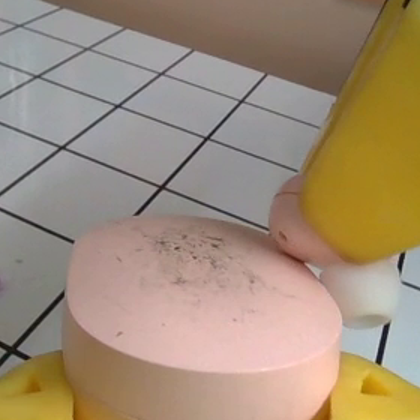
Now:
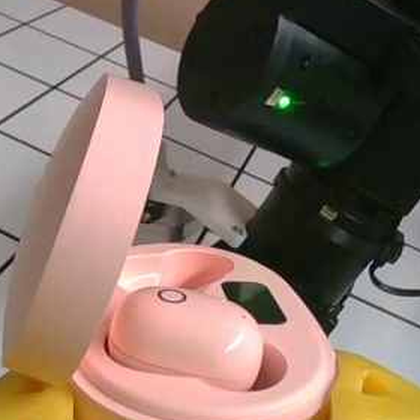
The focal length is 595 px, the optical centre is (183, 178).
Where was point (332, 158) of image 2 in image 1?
moved
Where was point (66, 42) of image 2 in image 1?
[127, 63]
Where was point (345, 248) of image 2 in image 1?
moved
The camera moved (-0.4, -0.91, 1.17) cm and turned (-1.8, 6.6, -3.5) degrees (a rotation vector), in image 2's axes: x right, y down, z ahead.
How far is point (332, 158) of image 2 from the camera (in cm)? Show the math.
Same point in image 1: it moved, so can't triangulate
Estimated depth ≈ 22.9 cm
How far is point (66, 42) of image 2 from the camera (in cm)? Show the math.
Same point in image 1: (127, 63)
Lens distortion: small
Without the rotation = (127, 63) rotated by (1.8, -6.6, 3.5) degrees = (64, 36)
Shift in y = 36 - 42 = -6 px, too small to triangulate
Estimated depth ≈ 66.9 cm
